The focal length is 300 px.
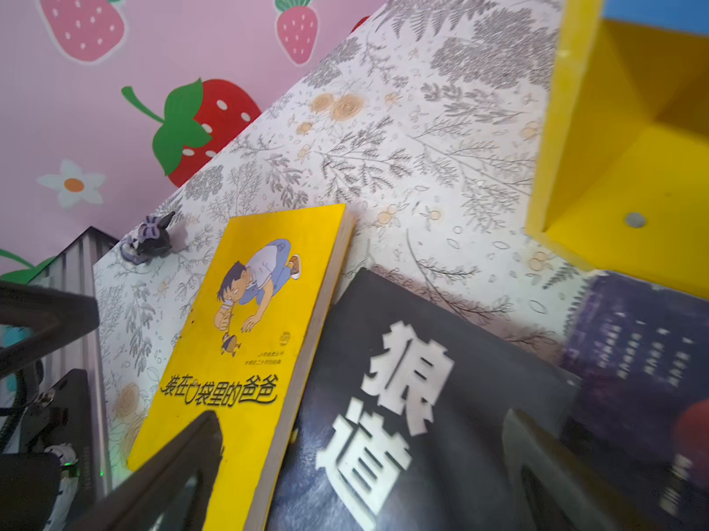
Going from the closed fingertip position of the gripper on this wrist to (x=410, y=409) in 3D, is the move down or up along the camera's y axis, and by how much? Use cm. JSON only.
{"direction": "down", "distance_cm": 2.4}

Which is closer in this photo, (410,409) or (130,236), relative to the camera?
(410,409)

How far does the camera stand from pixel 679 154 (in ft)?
0.566

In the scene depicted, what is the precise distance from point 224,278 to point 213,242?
6.7 centimetres

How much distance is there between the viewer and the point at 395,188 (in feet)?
0.851

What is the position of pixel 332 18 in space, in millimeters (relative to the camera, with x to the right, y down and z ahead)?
(-32, -344, 437)

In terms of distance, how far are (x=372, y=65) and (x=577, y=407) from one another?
36.3 cm

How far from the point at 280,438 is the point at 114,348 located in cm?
23.9

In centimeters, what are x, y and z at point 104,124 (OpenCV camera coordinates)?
(-30.5, -16.3, 37.0)

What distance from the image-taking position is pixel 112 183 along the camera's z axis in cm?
41.3

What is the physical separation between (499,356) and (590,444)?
0.052 m

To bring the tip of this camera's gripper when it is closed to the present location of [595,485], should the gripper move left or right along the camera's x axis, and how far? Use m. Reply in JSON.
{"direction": "right", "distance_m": 0.050}

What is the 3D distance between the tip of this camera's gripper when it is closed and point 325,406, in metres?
0.101

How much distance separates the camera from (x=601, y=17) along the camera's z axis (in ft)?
0.287

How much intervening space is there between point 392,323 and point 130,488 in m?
0.143

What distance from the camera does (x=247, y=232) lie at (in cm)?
28.9

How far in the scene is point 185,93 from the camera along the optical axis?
15.54 inches

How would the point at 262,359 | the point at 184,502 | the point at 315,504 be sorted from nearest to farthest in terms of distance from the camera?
the point at 184,502 < the point at 315,504 < the point at 262,359

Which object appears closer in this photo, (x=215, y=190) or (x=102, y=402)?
(x=102, y=402)

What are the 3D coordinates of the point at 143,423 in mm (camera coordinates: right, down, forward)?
(-167, 117, 243)

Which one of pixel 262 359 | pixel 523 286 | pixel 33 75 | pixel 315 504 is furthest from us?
pixel 33 75

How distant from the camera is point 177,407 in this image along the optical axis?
233 millimetres

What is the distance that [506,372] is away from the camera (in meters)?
0.140

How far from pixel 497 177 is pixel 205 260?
287 millimetres

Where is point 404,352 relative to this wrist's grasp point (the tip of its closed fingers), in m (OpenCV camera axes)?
(0.028, -0.001, 0.081)

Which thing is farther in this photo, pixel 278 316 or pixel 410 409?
pixel 278 316

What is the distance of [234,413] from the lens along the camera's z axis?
0.200 metres
